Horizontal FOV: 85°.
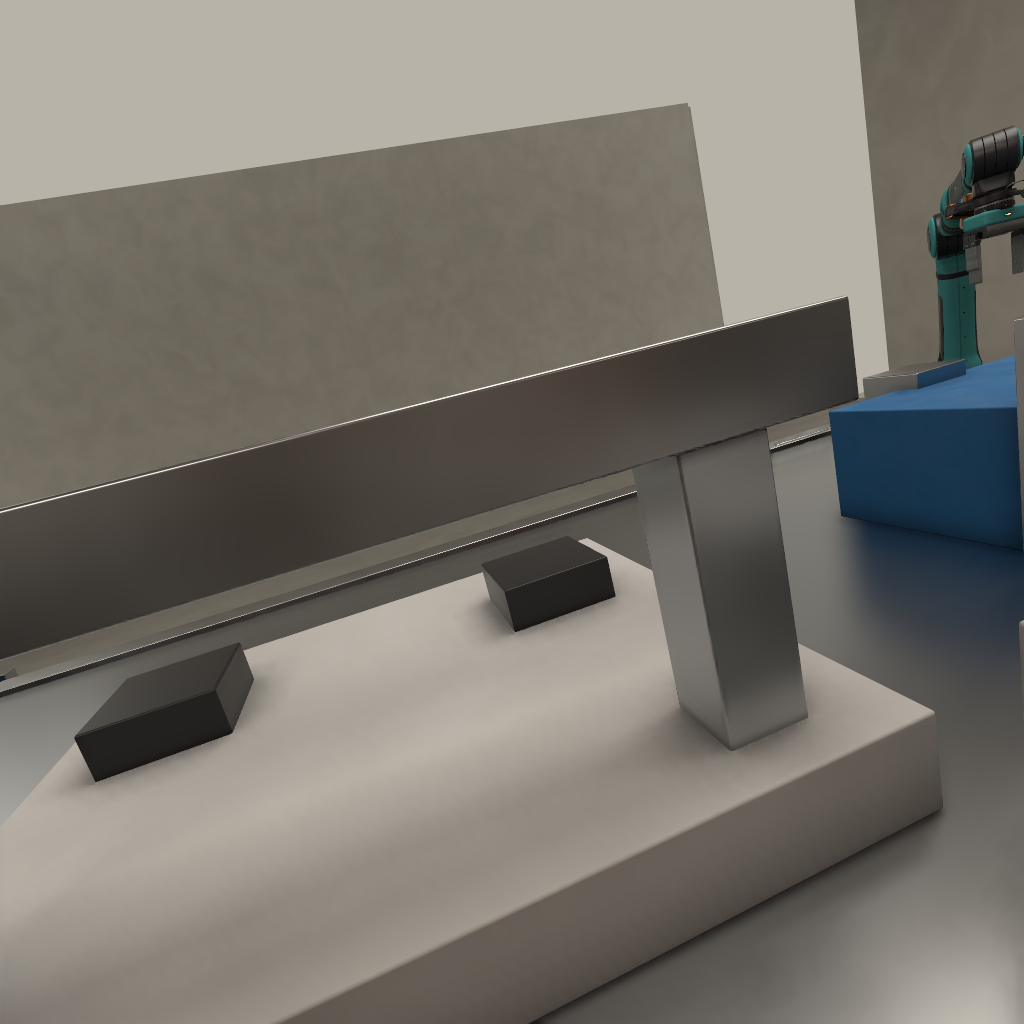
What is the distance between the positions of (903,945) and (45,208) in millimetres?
8451

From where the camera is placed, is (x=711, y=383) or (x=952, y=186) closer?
(x=711, y=383)

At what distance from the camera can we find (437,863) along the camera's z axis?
26.6cm

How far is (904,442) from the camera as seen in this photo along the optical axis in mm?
614

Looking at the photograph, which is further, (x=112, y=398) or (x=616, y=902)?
(x=112, y=398)

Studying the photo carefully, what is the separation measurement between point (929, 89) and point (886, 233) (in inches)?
41.42

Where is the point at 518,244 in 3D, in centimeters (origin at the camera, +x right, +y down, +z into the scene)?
(8.6, -352.8, 734.0)

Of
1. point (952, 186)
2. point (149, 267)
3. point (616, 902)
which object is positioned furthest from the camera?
point (149, 267)

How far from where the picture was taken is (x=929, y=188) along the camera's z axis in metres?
4.632

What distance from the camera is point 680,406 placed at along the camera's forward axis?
9.67 inches

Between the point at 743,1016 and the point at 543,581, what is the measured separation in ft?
1.011

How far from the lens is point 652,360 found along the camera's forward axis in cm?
23.9

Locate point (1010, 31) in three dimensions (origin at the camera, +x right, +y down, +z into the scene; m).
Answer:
(3.456, -3.331, 3.858)

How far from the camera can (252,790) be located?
36.0 cm

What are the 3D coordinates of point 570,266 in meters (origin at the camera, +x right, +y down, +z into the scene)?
(0.795, -3.338, 7.567)

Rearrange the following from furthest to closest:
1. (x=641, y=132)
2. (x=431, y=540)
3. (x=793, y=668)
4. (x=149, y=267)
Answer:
(x=641, y=132), (x=149, y=267), (x=431, y=540), (x=793, y=668)

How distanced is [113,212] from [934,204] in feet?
26.515

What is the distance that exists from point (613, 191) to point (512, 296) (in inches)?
79.82

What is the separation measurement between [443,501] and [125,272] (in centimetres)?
787.5

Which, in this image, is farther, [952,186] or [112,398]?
[112,398]

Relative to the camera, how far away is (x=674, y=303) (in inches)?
316.94

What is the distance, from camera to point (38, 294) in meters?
6.066

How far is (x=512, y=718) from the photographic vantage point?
36.6cm
